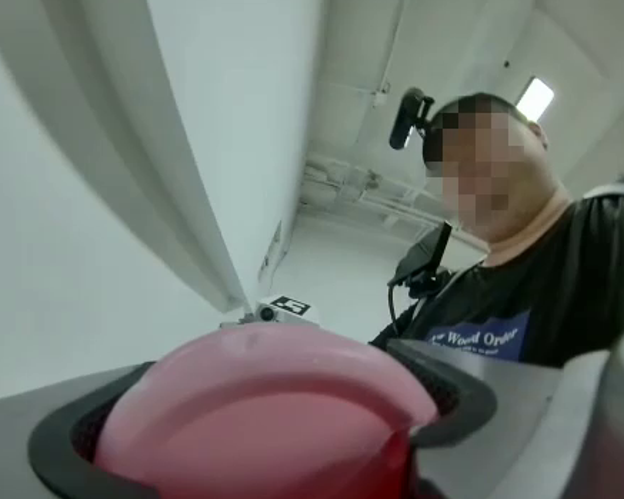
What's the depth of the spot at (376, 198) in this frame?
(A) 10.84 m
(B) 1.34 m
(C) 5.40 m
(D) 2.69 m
D

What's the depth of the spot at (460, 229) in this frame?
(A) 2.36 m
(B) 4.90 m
A

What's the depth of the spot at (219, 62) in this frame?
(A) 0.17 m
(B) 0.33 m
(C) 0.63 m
B

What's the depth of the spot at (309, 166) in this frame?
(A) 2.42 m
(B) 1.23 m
A

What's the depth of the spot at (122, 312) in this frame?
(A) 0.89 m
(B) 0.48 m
B

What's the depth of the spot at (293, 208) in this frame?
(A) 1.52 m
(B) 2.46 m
B

